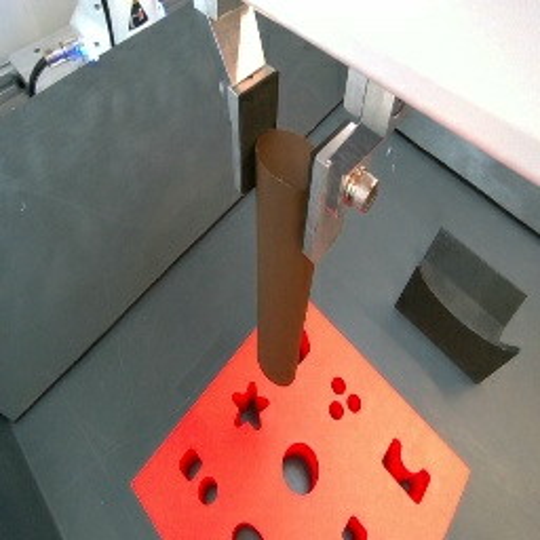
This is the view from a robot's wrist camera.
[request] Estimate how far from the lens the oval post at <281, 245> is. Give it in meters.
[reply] about 0.162 meters
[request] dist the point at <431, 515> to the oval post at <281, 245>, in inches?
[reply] about 10.4 inches
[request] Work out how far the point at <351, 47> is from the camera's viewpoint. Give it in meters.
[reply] about 0.073 meters
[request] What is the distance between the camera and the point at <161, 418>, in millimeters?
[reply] about 373 millimeters
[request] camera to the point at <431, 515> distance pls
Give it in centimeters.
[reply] about 29.7 centimeters
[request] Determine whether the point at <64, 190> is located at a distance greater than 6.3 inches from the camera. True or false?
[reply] true
